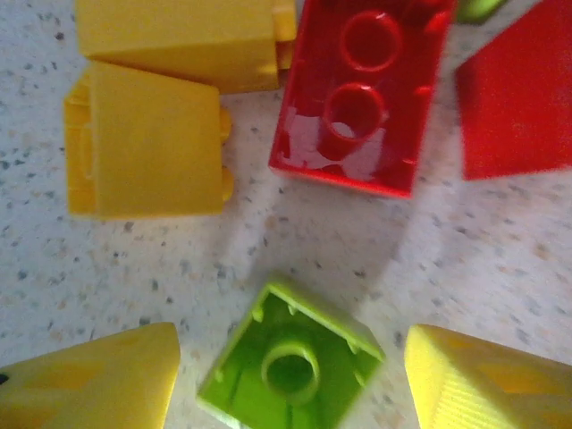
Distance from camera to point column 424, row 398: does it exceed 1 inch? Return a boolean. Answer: true
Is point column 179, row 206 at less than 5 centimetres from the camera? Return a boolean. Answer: false
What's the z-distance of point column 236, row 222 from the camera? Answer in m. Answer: 0.099 metres
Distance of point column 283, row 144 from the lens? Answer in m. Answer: 0.079 metres
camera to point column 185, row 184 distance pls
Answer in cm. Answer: 7.9 centimetres
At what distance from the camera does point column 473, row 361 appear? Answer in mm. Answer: 69 millimetres
